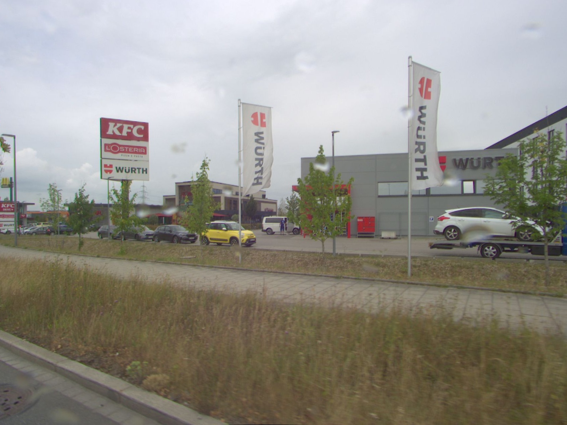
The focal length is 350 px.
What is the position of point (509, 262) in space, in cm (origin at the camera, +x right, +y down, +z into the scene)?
(888, 189, 1422)

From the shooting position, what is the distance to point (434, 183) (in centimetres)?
1169

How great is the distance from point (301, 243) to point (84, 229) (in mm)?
17012

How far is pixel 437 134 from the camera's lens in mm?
12220

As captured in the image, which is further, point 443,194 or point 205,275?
point 443,194

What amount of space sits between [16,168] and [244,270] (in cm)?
2152

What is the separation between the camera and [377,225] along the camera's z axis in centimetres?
2928

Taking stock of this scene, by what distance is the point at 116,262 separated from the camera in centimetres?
1207

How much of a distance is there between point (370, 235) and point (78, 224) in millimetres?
22647

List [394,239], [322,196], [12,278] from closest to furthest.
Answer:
[12,278], [322,196], [394,239]

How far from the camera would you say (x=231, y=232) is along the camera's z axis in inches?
894

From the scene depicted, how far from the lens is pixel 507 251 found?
15556mm

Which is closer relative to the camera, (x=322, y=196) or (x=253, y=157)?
(x=322, y=196)

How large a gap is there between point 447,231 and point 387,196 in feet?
43.7

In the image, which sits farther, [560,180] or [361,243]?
[361,243]

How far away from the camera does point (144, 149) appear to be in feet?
208

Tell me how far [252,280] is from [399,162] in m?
23.8

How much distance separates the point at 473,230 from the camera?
51.0 feet

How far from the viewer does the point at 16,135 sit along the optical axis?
881 inches

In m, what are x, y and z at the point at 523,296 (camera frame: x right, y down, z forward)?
(4.17, 1.41, 6.30)

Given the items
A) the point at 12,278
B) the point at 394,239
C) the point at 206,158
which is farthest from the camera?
the point at 394,239

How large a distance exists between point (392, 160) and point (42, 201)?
31039 mm

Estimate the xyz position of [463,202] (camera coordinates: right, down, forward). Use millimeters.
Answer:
(14013, -782, 28070)
